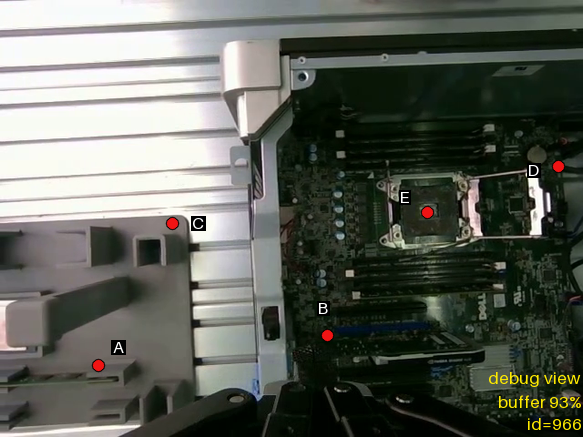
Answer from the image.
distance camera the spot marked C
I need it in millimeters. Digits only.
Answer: 376
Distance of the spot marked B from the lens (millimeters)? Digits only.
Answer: 358
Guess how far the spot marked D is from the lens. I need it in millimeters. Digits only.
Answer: 369
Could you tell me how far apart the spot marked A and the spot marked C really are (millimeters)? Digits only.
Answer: 163
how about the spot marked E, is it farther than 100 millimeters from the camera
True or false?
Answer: true
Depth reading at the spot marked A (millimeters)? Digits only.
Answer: 366
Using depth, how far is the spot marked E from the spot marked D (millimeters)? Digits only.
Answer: 147
